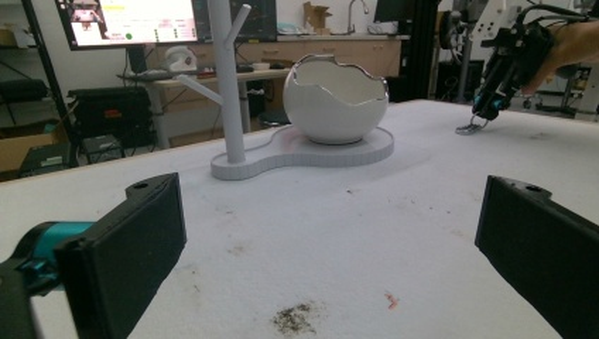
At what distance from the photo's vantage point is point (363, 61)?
3160 millimetres

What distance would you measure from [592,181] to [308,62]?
34.1cm

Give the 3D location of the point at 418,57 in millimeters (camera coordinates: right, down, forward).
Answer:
(1128, -1063, 2888)

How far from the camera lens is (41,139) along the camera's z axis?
1.952m

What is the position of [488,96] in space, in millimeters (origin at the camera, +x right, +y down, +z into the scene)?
(293, -113, 473)

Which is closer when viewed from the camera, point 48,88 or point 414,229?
point 414,229

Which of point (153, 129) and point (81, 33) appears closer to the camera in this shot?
point (81, 33)

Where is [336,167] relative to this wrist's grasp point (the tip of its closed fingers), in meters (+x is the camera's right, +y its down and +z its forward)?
(0.034, -0.010, 0.248)

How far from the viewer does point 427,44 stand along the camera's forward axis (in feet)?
9.264

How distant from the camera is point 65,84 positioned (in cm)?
233.0

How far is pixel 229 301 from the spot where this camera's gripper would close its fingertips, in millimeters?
106

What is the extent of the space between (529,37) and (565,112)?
3346 mm

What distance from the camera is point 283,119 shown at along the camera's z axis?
1427mm

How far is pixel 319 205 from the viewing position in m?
0.279

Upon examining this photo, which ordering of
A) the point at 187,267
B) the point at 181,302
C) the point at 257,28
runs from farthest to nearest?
the point at 257,28 > the point at 187,267 > the point at 181,302

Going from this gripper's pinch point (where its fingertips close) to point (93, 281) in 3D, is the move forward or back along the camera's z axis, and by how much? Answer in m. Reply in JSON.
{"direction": "back", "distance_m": 0.061}

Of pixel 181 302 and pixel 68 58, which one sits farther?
pixel 68 58

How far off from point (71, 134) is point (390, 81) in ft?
9.422

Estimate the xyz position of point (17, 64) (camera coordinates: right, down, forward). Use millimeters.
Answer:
(-2118, -791, 2290)

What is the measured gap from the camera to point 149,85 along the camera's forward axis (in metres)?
1.384

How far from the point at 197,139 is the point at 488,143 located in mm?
1896

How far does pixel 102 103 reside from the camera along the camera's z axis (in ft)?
7.445

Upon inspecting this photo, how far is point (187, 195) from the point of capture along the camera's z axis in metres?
0.303

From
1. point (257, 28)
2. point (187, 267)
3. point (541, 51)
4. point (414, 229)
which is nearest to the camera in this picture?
point (187, 267)

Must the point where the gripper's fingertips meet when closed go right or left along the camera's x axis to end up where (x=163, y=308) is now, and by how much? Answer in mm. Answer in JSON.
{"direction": "left", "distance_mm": 87}

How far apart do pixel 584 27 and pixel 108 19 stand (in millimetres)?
1694

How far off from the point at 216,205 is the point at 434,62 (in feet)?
12.480
